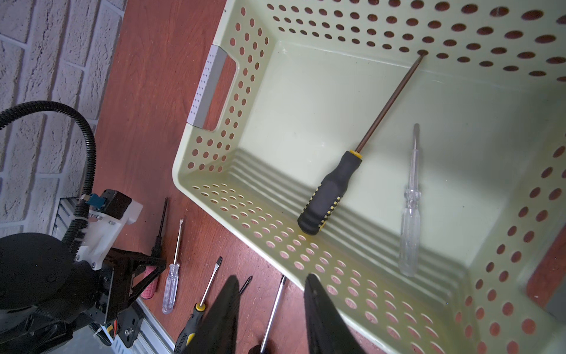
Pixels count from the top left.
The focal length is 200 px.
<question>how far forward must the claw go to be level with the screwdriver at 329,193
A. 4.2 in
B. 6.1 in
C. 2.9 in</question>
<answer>A. 4.2 in</answer>
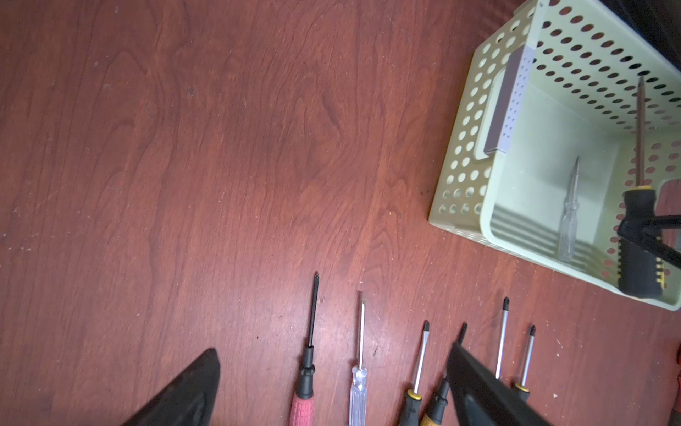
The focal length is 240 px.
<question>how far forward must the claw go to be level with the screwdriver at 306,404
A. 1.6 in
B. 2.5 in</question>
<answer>B. 2.5 in</answer>
